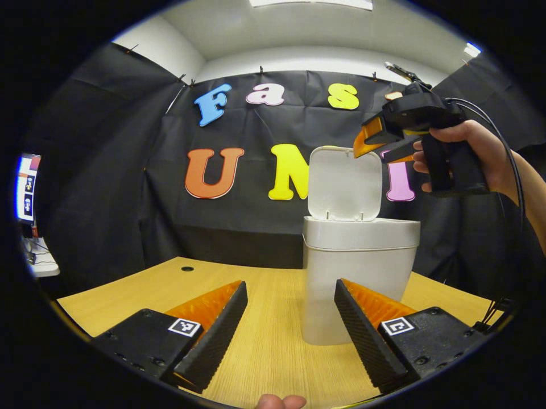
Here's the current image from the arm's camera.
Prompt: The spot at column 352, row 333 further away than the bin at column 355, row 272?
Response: No.

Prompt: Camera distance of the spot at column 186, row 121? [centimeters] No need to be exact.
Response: Roughly 86 centimeters.

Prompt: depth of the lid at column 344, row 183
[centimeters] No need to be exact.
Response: The depth is 41 centimeters.

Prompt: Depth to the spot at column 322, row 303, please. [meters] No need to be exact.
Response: 0.23 meters, roughly.

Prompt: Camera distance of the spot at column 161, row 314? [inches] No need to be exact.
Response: About 3 inches.

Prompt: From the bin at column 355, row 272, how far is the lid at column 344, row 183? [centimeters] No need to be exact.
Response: Straight line: 26 centimeters.

